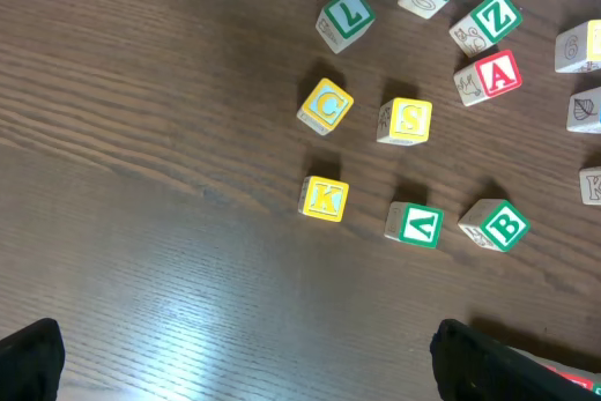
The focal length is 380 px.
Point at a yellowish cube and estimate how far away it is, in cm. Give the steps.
Location: (325, 192)
Edge pixels: (301, 193), (345, 203)
Span in the image = √((345 - 301)² + (203 - 193)²) = 45 px
Actual span ≈ 3.4 cm
Distance = focal length × actual span / span in the image = 380 × 3.4 / 45 = 28.7 cm
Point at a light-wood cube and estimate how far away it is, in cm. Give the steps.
Location: (489, 79)
Edge pixels: (480, 60), (495, 96)
Span in the image = √((495 - 480)² + (96 - 60)²) = 39 px
Actual span ≈ 2.9 cm
Distance = focal length × actual span / span in the image = 380 × 2.9 / 39 = 28.3 cm
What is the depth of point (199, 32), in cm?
31.0
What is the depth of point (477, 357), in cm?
7.4
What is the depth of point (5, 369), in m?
0.08
